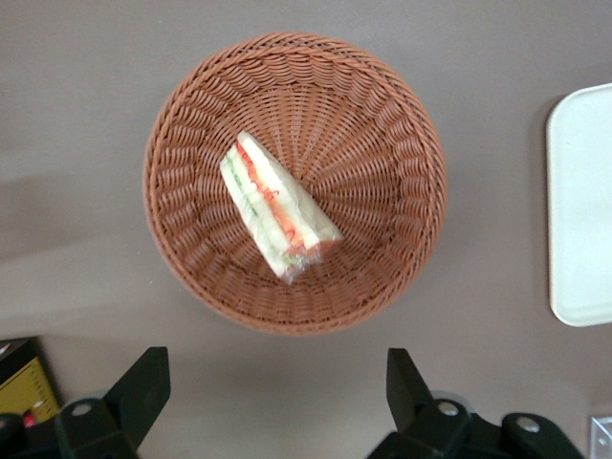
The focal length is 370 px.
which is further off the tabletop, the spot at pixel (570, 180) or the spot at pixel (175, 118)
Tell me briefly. The spot at pixel (175, 118) is higher.
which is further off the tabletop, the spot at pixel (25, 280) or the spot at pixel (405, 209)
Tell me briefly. It's the spot at pixel (405, 209).
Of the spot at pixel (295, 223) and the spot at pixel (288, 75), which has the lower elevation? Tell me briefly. The spot at pixel (288, 75) is lower.
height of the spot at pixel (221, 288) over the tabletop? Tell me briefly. Its height is 0.040 metres.
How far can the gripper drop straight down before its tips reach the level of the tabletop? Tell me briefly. The drop is 0.264 metres.
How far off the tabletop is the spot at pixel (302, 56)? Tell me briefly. It's 0.050 metres up.
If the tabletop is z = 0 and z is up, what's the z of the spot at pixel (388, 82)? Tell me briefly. Its height is 0.059 metres.
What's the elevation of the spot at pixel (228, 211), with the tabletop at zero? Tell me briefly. Its height is 0.015 metres.
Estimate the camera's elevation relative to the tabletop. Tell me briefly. The camera is at 0.405 metres.
